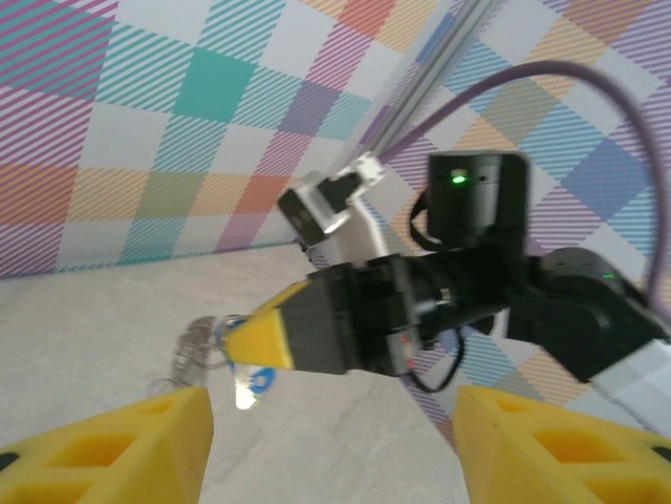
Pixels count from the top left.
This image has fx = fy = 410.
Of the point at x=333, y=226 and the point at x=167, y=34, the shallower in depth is the point at x=333, y=226.
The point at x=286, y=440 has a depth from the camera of 56.2 centimetres.
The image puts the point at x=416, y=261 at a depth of 27.5 centimetres.
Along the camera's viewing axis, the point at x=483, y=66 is 68.8 centimetres out.
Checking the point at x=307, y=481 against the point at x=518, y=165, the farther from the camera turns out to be the point at x=307, y=481.
